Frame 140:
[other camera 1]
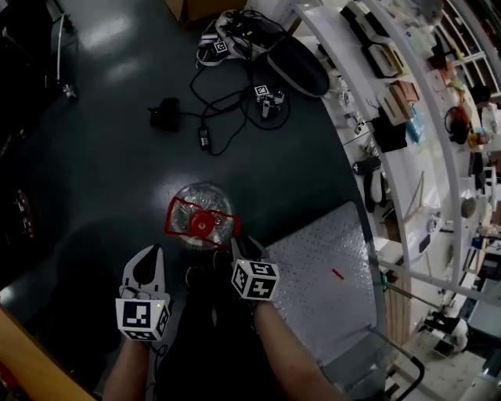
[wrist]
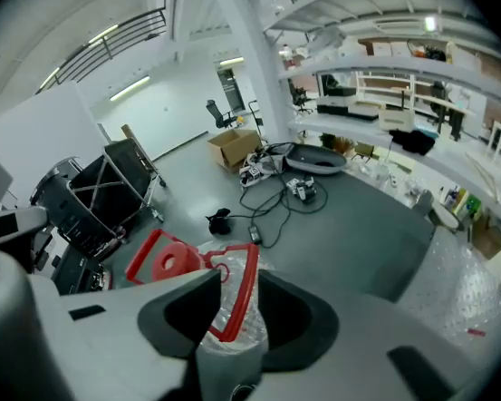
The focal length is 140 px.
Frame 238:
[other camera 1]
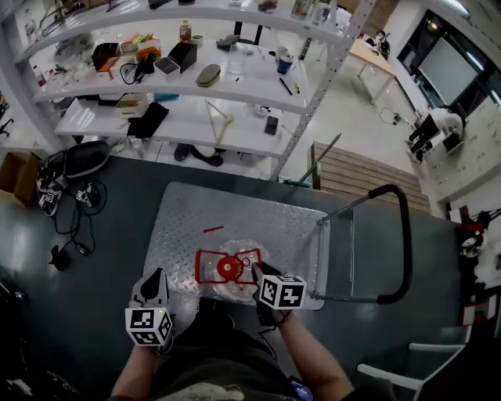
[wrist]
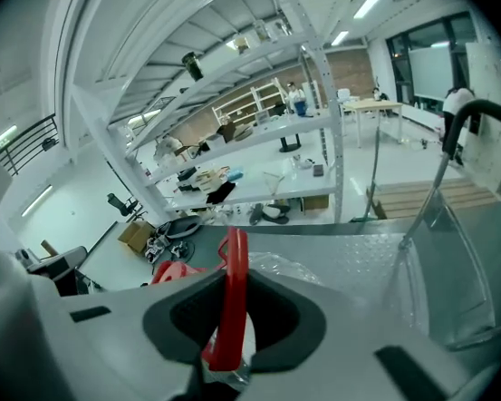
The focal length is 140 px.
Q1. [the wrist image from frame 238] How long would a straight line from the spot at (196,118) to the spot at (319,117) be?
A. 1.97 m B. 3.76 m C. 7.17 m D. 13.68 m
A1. C

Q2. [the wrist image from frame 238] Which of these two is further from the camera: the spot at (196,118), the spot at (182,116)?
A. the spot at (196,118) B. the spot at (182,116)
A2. A

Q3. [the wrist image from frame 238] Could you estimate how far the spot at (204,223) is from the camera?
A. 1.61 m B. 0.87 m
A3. A

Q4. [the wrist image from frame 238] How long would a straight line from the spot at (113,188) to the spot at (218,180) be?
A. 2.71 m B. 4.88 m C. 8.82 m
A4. B

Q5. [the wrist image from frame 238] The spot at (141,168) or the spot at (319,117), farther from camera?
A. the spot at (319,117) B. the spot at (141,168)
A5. B

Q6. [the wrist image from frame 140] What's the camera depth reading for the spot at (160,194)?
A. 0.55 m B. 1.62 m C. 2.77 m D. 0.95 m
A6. B

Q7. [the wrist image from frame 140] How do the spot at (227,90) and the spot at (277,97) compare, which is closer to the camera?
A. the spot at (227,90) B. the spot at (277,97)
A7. B

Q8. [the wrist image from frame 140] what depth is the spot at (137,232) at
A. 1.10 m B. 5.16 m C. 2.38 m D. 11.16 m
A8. A

